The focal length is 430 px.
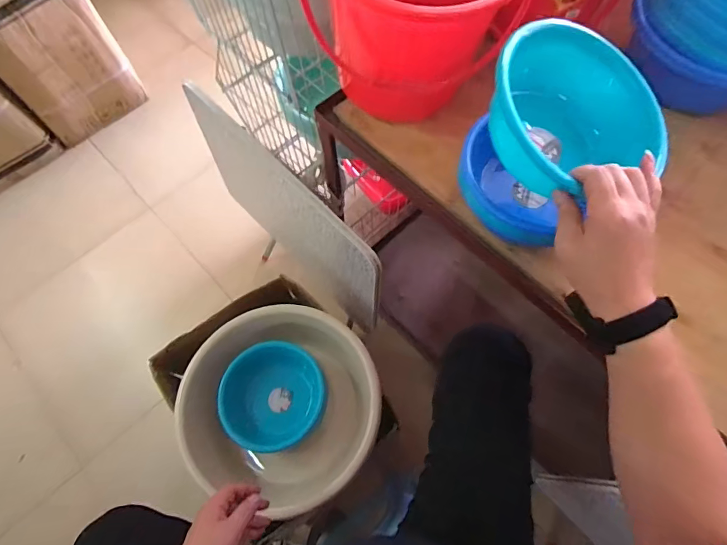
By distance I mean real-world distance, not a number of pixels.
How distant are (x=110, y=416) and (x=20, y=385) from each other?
0.875 ft

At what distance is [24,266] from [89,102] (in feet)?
2.004

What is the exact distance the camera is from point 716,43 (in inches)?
23.60

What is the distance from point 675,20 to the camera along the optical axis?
60.5 centimetres

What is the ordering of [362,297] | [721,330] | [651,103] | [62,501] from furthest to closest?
[62,501]
[362,297]
[721,330]
[651,103]

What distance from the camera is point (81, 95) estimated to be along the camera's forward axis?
1.493 metres

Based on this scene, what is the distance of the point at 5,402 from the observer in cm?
128.5

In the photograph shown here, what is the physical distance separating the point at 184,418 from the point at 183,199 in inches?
35.71

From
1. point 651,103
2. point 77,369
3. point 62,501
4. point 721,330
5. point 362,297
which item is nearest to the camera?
point 651,103

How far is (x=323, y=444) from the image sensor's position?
0.859m

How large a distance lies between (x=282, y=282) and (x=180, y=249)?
69.8 cm

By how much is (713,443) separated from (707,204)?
395mm

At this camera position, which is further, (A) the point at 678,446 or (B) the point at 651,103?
(B) the point at 651,103

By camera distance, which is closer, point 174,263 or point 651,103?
point 651,103

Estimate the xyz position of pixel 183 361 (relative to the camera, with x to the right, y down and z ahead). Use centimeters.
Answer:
(-35.9, 17.7, 85.8)

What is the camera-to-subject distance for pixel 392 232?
4.248 feet

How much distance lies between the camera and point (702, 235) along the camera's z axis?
590 millimetres

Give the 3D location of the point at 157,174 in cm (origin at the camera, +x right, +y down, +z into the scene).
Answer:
(-100.1, -47.7, 209.8)

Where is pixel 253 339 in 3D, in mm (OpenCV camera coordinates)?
(-221, 134, 865)

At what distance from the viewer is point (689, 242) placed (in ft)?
1.929

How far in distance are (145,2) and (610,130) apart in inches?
75.80

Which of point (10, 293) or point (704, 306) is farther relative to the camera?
point (10, 293)

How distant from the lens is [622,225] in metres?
0.360
